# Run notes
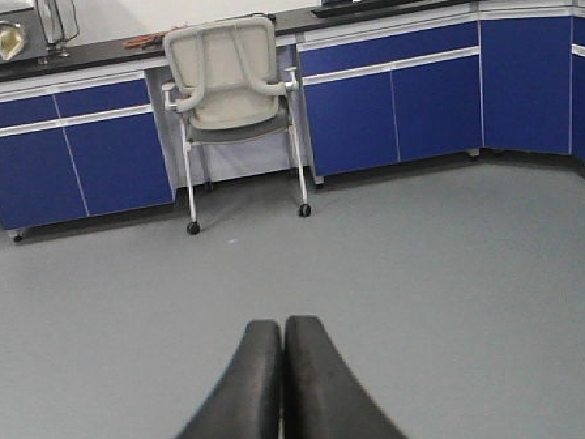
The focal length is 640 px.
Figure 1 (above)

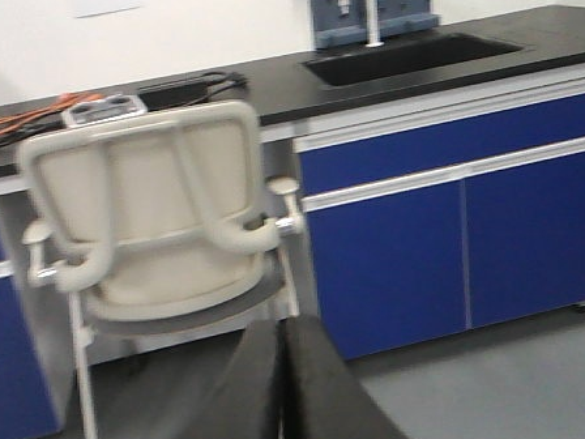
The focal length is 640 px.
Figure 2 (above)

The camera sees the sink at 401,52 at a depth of 6.1 feet.
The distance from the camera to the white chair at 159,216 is 4.0 feet.
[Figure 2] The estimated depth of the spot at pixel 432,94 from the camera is 4.7 feet.
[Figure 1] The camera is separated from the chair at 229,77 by 8.2 feet.
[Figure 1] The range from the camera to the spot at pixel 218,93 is 8.3 feet.
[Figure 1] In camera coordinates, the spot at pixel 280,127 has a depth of 8.7 feet.
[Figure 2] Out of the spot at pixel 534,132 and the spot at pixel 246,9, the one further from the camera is the spot at pixel 246,9.
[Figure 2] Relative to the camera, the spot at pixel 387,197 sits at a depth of 5.0 feet.
